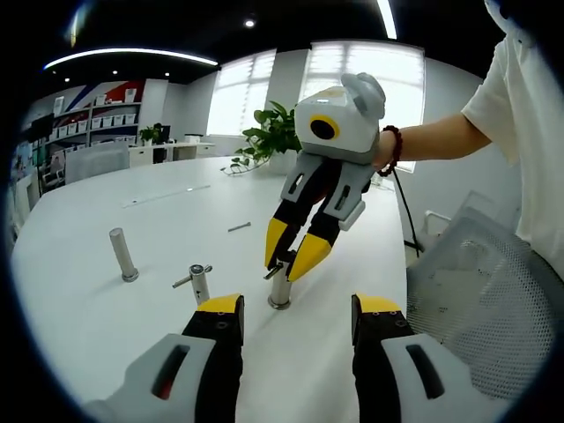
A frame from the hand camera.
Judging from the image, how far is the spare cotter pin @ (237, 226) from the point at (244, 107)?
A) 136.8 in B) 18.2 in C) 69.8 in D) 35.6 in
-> A
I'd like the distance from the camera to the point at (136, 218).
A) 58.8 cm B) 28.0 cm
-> B
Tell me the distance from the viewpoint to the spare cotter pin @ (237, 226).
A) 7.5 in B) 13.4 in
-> B
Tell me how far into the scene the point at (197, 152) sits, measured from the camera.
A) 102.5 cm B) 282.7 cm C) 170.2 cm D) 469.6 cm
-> B
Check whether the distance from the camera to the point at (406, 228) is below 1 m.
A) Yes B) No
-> B
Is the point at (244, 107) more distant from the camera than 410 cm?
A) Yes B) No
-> B
